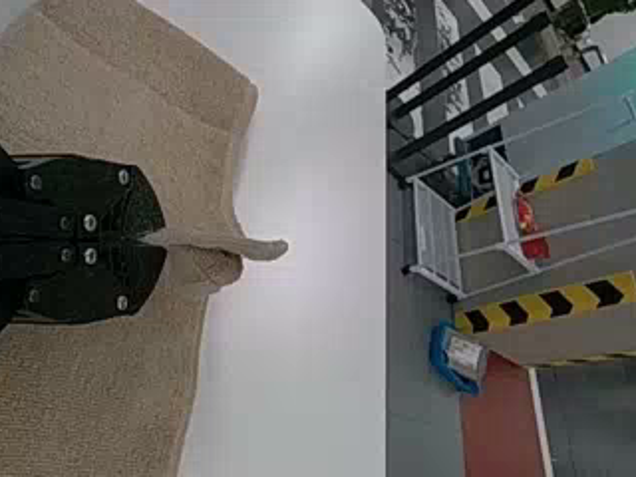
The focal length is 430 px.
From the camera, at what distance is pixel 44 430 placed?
8.80 inches

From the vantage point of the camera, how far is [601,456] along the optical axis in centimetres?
303.0

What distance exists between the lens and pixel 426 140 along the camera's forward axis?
226.2 centimetres

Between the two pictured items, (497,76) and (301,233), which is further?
(497,76)

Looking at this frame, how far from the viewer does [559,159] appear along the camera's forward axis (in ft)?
7.17

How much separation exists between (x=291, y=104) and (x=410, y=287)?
66.72 inches

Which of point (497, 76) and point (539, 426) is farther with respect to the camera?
point (497, 76)

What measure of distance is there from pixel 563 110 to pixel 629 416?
9.946ft

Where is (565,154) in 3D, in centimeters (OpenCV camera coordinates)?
(124.1, -42.5, 217.1)

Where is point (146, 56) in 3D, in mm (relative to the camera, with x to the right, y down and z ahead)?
(-141, -149, 348)

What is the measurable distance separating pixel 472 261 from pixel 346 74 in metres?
1.92

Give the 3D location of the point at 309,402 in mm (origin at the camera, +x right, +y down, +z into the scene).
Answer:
(-8, 140, 368)

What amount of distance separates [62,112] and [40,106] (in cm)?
1.3

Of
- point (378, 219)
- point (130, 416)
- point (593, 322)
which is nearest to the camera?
point (130, 416)

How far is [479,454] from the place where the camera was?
201.9 centimetres

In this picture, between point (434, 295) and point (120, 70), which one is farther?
point (434, 295)

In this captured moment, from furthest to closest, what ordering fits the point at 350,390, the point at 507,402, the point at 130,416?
the point at 507,402 → the point at 350,390 → the point at 130,416

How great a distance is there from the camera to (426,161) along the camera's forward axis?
102.64 inches

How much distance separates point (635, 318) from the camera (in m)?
1.91

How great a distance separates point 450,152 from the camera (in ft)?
9.37

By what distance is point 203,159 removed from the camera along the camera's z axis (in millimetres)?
358

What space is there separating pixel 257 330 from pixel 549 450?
282.1 centimetres

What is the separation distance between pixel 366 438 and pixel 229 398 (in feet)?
0.50
